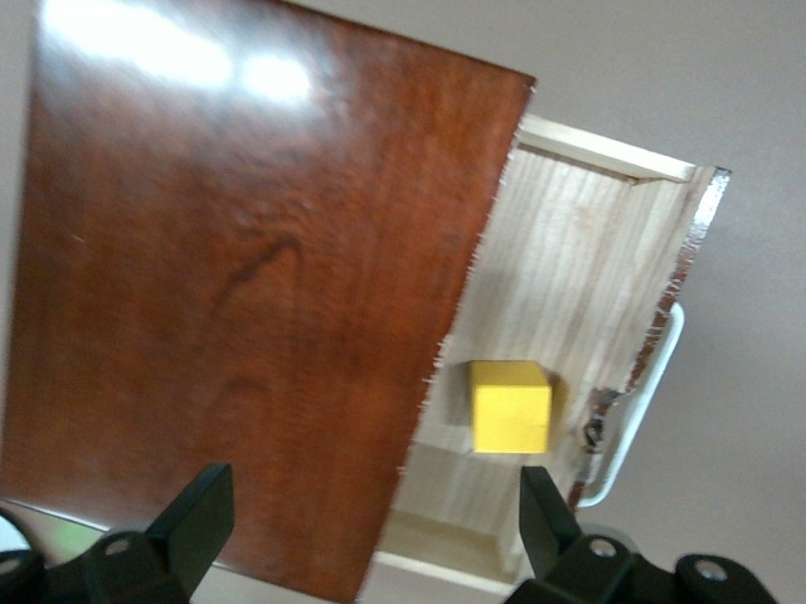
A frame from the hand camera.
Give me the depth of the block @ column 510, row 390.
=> ~32.2 cm
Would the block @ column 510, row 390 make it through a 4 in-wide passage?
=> yes
